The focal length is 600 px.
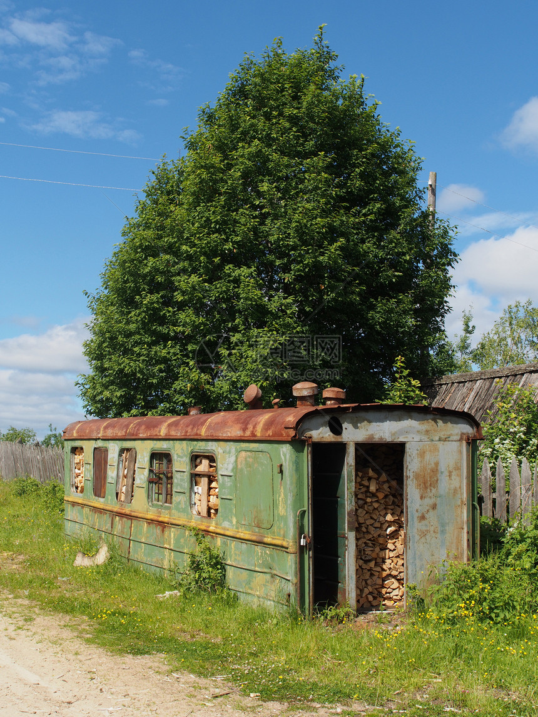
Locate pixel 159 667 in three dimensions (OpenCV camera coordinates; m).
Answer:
(-1.09, 3.07, 5.92)

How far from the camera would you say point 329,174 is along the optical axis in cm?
1480

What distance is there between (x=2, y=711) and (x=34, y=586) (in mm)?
4954

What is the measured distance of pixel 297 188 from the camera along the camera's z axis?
1452cm

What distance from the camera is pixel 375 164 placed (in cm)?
1611

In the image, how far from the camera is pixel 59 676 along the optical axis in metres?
5.77

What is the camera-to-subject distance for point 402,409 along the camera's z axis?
7738 millimetres

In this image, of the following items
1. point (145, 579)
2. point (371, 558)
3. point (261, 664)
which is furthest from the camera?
point (145, 579)

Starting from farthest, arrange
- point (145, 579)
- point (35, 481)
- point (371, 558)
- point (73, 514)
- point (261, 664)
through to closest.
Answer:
1. point (35, 481)
2. point (73, 514)
3. point (145, 579)
4. point (371, 558)
5. point (261, 664)

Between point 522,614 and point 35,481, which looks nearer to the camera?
point 522,614

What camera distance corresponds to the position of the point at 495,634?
6387 millimetres

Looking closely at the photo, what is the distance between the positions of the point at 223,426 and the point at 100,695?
3853 millimetres

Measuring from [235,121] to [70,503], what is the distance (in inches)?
415

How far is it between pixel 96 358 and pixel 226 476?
37.2 feet

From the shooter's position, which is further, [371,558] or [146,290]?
[146,290]

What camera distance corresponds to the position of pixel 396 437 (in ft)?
25.2

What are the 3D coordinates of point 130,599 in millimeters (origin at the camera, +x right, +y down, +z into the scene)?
(-1945, 3389, 8391)

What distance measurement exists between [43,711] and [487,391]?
34.3 feet

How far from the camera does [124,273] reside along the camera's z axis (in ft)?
57.1

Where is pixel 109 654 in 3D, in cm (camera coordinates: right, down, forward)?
(-170, 315, 636)

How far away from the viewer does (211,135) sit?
16.4m

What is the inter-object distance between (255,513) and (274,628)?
1413 mm
